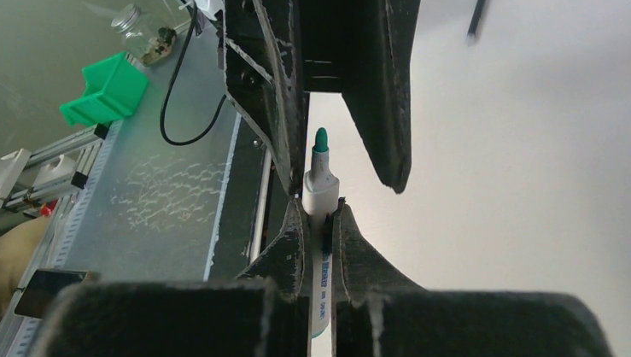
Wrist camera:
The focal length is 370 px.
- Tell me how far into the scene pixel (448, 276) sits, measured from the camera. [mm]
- roughly 323 mm
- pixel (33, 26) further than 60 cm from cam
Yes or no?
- yes
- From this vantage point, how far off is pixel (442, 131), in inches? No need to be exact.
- roughly 16 in
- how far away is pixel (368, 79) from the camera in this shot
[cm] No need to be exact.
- roughly 13 cm
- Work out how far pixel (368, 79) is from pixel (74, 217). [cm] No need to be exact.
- roughly 75 cm
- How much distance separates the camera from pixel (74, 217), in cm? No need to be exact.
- roughly 70 cm
